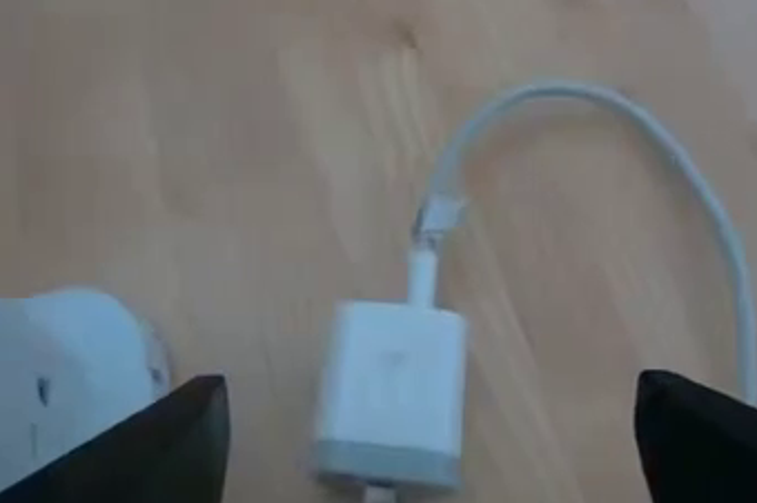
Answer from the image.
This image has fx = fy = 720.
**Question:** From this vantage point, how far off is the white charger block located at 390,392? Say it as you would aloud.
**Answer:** Sixteen centimetres.

